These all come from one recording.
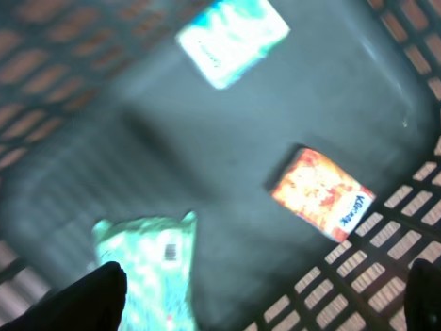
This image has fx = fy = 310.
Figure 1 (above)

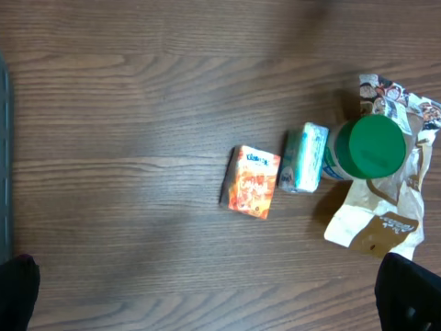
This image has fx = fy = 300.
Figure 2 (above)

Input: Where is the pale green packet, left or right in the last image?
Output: Right.
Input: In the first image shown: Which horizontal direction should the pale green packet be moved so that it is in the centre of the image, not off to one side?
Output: Right.
